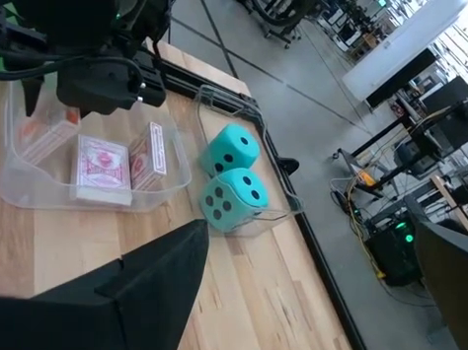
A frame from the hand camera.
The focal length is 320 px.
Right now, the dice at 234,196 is 39 cm from the gripper tips.
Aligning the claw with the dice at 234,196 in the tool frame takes 8 cm to the left and 14 cm down.
